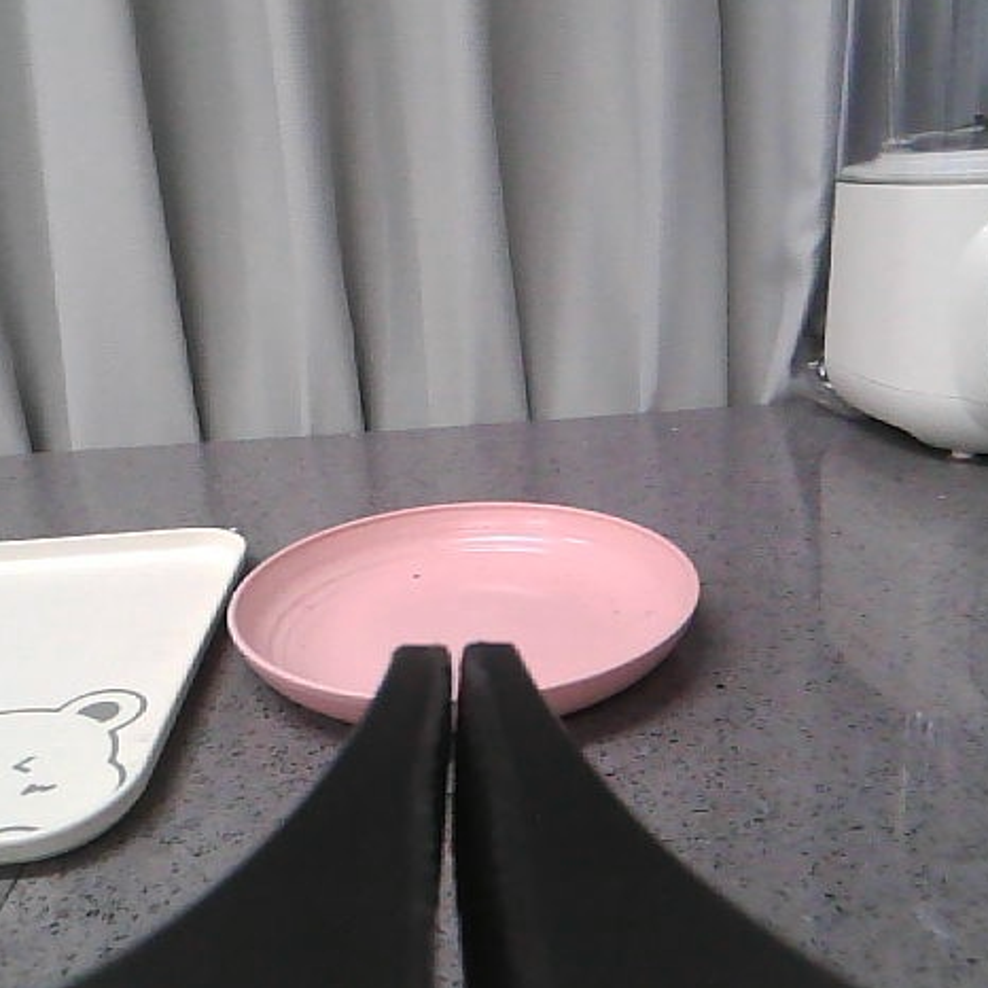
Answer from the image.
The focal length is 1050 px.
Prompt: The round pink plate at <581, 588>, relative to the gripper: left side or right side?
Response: right

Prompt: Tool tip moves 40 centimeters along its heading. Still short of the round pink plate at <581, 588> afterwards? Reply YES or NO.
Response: NO

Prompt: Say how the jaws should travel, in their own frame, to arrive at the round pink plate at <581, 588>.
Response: right by 6.2 centimeters, down by 16.1 centimeters, forward by 33.3 centimeters

